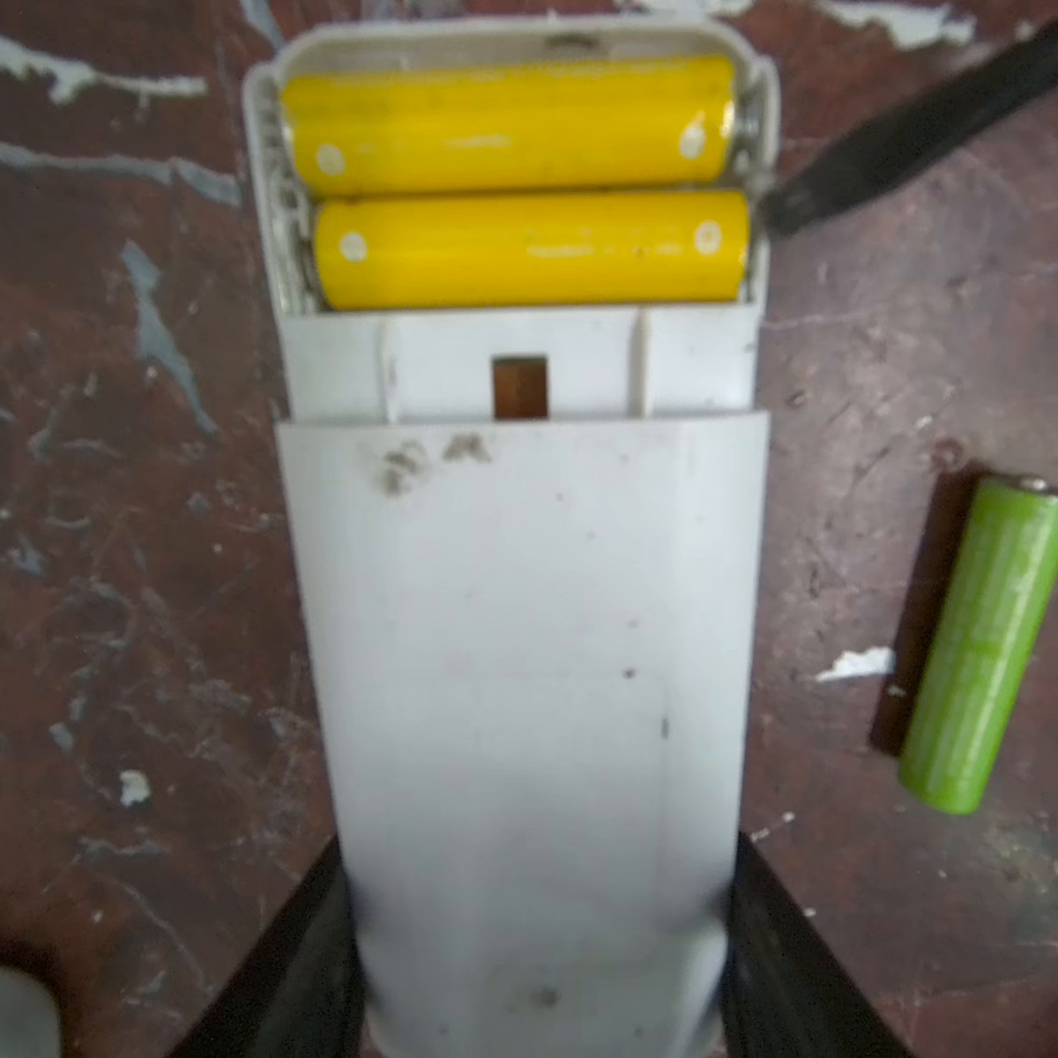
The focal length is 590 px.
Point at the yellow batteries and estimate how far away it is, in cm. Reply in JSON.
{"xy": [533, 252], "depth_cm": 6.1}
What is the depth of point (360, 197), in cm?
6.3
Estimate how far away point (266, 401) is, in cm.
7.7
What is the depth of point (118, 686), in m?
0.089
